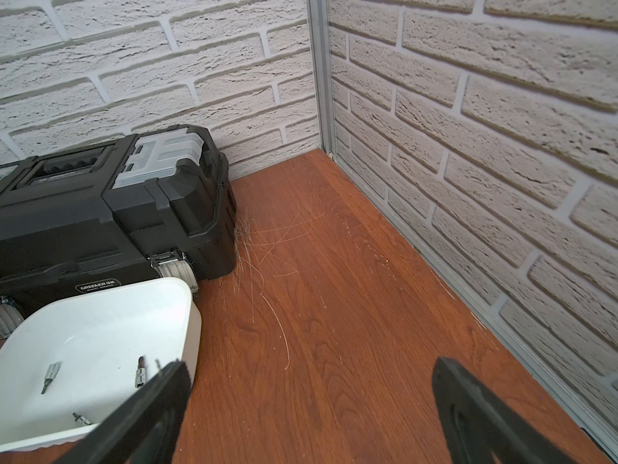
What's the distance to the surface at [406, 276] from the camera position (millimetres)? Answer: Roughly 394 millimetres.
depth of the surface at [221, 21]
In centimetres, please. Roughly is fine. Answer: Somewhere near 47 centimetres.
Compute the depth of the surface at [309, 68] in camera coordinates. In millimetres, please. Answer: 569 millimetres from the camera.
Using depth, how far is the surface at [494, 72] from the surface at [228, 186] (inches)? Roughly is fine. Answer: That's roughly 16 inches.
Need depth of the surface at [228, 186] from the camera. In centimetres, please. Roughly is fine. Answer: Approximately 48 centimetres.
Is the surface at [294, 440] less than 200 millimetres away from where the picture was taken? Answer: No.
